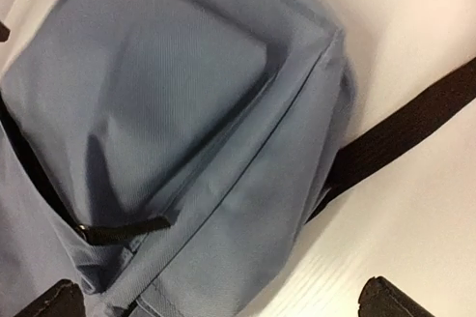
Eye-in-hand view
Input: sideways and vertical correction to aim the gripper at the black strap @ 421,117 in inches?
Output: right 4.9; up 0.5
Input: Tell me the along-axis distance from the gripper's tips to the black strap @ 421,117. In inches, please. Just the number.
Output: 4.4
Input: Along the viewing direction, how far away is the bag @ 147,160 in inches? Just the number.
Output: 6.9
